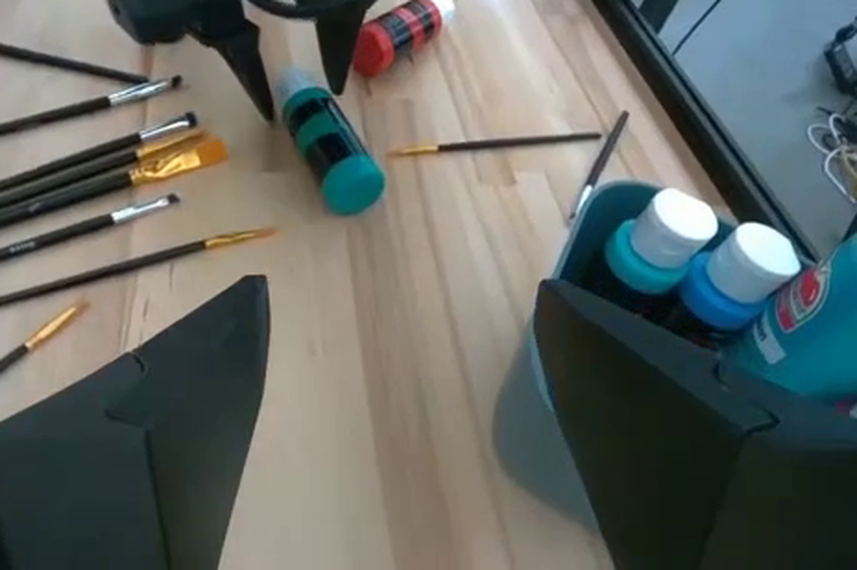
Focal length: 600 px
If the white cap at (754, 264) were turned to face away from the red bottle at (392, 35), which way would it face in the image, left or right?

right

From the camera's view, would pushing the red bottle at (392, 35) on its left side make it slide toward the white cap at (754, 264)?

yes

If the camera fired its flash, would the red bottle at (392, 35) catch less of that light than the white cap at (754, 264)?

yes

